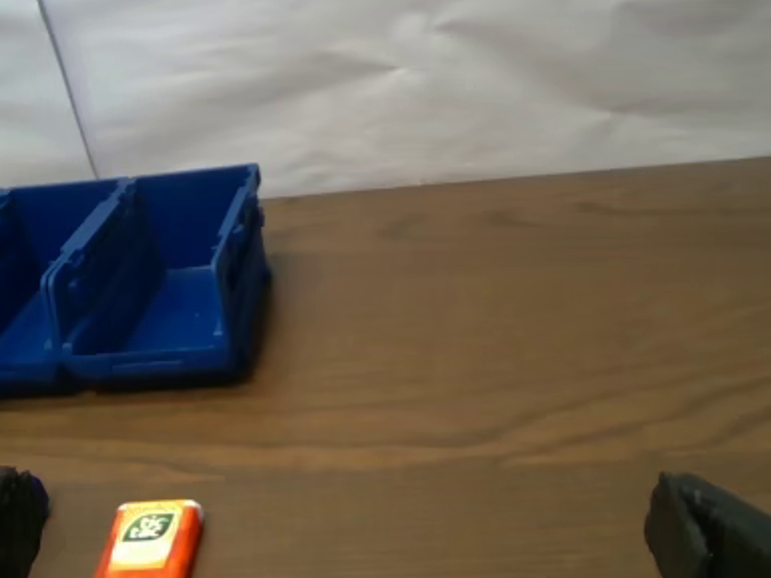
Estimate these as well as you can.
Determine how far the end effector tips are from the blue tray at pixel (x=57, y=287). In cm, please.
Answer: 31.7 centimeters.
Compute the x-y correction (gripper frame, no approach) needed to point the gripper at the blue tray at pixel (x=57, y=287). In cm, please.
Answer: Left by 17.0 centimeters, down by 10.9 centimeters.
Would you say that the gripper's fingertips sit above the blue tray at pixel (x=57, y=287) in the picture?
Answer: No.
